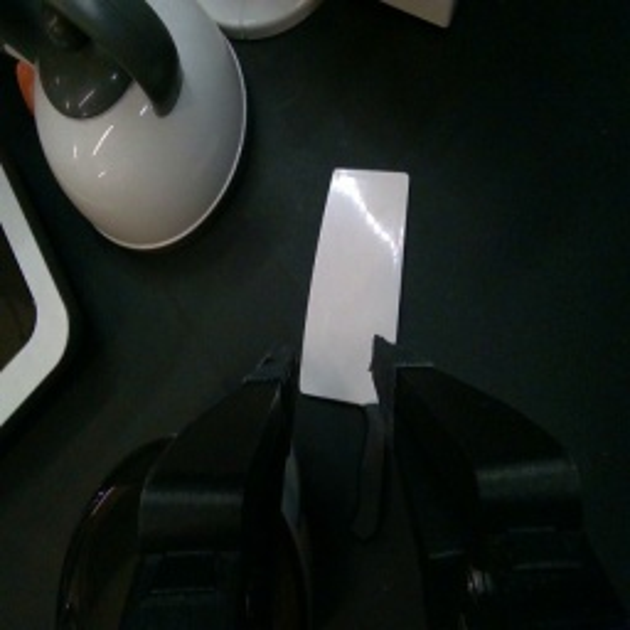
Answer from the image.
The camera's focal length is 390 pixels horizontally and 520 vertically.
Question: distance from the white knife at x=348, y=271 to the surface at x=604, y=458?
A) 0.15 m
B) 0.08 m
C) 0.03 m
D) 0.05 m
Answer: A

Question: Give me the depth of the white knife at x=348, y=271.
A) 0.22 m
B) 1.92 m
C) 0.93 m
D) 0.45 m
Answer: A

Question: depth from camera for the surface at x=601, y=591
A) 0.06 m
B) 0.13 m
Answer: A

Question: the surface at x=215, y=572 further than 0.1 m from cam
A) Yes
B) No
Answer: B

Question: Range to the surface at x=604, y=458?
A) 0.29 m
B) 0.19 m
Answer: B

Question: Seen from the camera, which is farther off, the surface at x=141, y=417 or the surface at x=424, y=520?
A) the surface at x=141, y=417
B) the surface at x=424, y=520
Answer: A

